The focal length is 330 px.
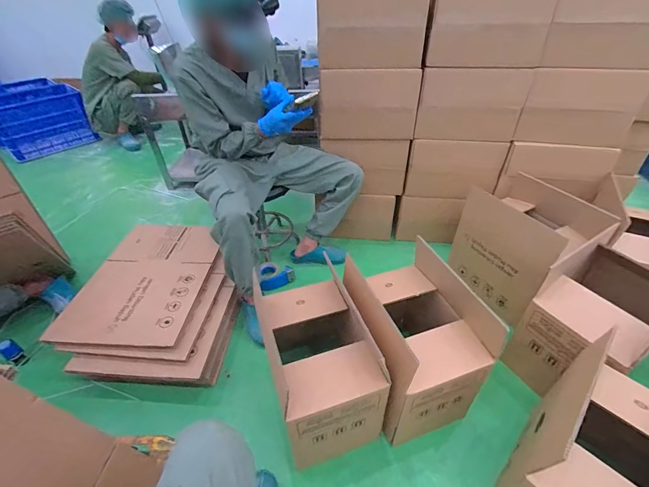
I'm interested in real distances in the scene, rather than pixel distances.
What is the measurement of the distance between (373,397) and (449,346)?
0.229m

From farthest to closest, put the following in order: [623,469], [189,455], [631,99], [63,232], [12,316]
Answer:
[63,232]
[12,316]
[631,99]
[623,469]
[189,455]

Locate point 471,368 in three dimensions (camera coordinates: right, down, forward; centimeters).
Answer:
(34.6, 29.4, 76.3)

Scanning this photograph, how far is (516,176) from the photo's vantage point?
1.290m

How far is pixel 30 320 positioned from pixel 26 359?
0.765 feet

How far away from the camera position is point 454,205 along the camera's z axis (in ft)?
4.745

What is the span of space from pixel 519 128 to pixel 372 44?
0.627 m

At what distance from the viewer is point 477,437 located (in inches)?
36.83

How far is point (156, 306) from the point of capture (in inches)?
42.75

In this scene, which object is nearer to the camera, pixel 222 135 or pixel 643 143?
pixel 222 135

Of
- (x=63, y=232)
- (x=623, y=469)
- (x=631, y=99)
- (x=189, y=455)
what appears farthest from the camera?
(x=63, y=232)

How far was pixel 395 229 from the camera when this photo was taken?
155.5 centimetres

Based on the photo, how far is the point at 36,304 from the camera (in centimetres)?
129.5

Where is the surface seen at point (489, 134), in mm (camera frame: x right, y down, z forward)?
(636, -421, 1251)

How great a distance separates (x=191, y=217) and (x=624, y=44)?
1.962 m

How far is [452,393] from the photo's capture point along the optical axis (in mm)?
807

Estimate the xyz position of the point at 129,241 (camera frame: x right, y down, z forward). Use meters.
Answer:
(-0.802, -0.008, 1.341)

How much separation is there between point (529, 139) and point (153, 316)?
4.860 feet

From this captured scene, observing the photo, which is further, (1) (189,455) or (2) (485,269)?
(2) (485,269)

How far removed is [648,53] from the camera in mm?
1061

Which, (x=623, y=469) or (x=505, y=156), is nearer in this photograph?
(x=623, y=469)

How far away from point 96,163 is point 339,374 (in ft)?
8.229

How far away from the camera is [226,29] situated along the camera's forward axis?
95.7cm
